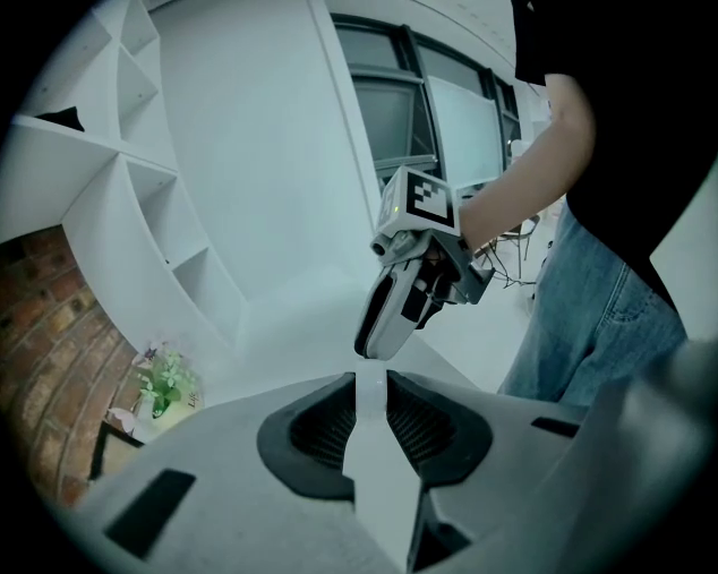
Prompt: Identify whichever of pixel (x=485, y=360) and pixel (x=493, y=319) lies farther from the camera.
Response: pixel (x=493, y=319)

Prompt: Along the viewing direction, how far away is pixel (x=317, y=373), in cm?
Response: 27.6 centimeters

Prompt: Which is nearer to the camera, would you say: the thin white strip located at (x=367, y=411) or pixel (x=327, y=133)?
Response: the thin white strip located at (x=367, y=411)

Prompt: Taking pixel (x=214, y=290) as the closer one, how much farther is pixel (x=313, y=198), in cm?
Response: 30.1 centimeters

